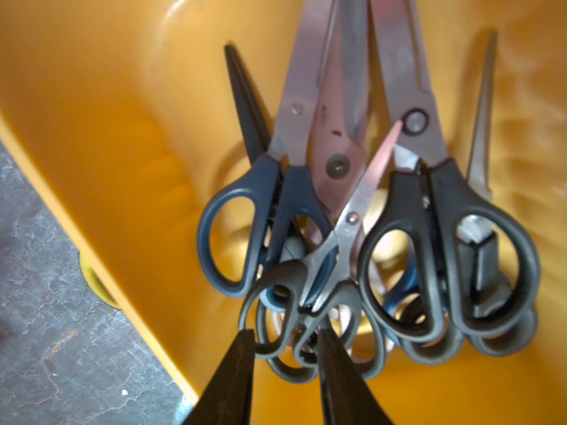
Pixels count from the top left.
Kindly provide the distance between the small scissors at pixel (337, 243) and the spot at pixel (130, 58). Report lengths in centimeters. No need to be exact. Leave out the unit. 12
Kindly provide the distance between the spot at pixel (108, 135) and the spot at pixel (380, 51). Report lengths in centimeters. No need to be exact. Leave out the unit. 11
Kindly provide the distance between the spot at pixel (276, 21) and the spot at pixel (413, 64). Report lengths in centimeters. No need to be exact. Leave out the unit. 6
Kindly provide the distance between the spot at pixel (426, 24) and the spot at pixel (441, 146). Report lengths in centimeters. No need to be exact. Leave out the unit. 5
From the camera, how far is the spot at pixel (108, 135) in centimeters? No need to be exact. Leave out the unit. 10
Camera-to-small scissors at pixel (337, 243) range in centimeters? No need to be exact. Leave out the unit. 11
